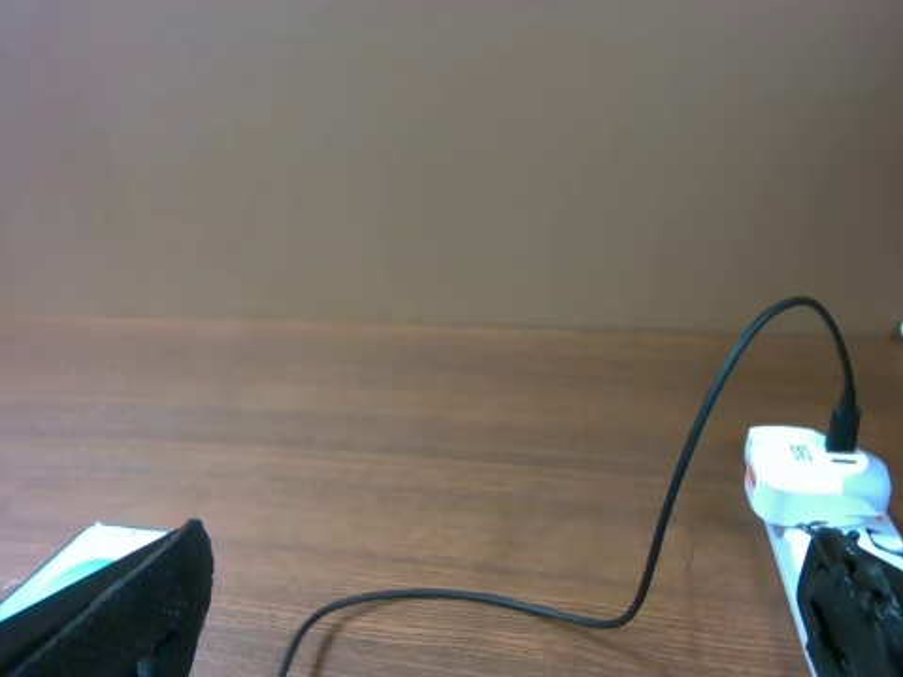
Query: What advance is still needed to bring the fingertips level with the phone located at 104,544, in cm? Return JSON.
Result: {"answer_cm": 19.8}
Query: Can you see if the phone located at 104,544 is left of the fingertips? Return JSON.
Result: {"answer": true}
